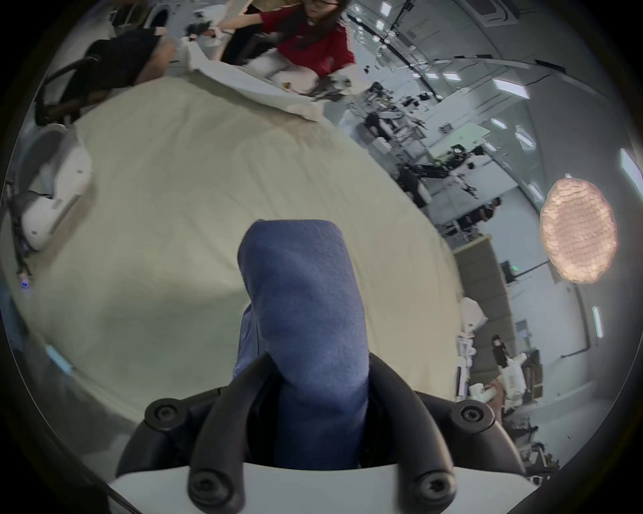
hey which is further back, the spot at [278, 124] or the spot at [415, 254]
Tell me briefly. Answer: My answer is the spot at [415, 254].
Is the camera closer to the spot at [263, 142] than to the spot at [368, 405]? (yes/no) Answer: No.
Estimate the camera's range to the spot at [478, 298]. Tell me briefly. Answer: Approximately 102.5 cm.
What's the camera's distance to the spot at [369, 235]? Tell me briefly. Answer: The depth is 58.9 cm.
How far from the camera would you say the spot at [435, 309] is? Tell me briefly. Answer: I'd say 73.9 cm.
Distance between the spot at [435, 309] and the spot at [263, 142] please
Tell me briefly. Answer: It's about 92.1 cm.
